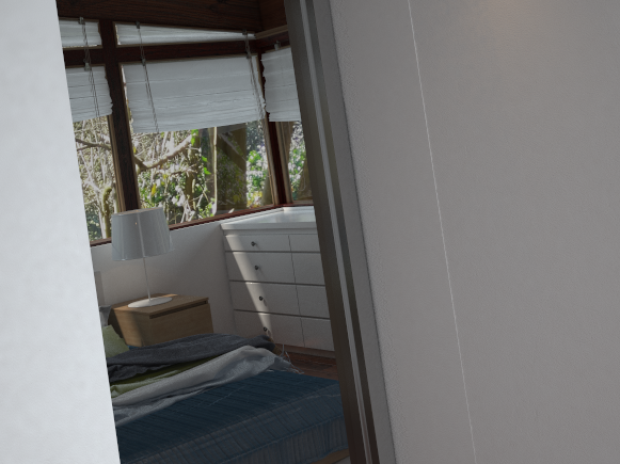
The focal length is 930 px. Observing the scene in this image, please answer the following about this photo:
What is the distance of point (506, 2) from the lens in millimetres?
1664

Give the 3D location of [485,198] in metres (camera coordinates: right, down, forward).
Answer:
(0.33, -0.06, 1.79)

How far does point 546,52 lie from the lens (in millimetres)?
1622

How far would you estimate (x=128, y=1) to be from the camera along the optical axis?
640 centimetres

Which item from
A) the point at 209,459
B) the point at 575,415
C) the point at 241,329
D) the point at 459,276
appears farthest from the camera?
the point at 241,329

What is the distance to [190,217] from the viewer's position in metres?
6.69

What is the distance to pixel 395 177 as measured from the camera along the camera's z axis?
6.42ft

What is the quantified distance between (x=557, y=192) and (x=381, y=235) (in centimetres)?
46

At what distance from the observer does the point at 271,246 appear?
6.28 metres

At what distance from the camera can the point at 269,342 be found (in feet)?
16.1

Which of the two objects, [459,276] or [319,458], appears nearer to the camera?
[459,276]

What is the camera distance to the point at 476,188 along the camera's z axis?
70.8 inches

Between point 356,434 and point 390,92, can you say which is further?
point 356,434

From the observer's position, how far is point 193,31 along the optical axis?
669 cm

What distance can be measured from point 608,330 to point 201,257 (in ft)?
16.7

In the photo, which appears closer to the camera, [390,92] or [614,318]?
[614,318]

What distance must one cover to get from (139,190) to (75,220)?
218 inches

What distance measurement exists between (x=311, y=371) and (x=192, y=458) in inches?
82.2

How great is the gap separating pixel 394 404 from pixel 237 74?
5135 millimetres

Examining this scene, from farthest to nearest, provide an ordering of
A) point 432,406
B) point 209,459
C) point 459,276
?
point 209,459 → point 432,406 → point 459,276

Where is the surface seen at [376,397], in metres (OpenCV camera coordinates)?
(0.14, 0.35, 2.08)

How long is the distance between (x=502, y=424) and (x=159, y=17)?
5.27 metres

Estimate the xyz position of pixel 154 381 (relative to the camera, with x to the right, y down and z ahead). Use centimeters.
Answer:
(-75, 71, 459)
